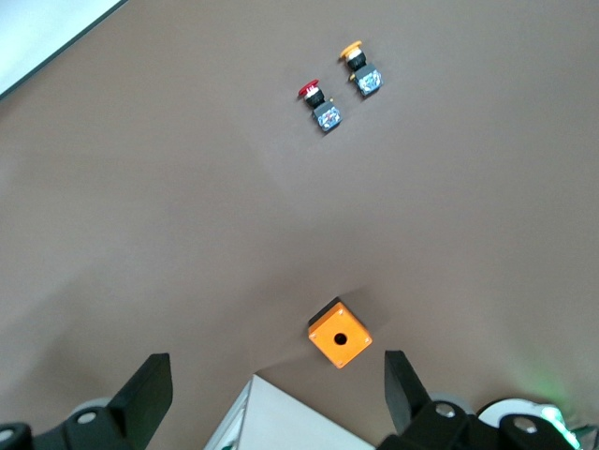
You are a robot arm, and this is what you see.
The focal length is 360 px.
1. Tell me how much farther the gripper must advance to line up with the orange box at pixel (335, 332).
40.2 cm
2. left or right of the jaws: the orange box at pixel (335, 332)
right
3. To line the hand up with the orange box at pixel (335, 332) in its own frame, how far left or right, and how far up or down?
right: 6.9 cm and down: 15.8 cm
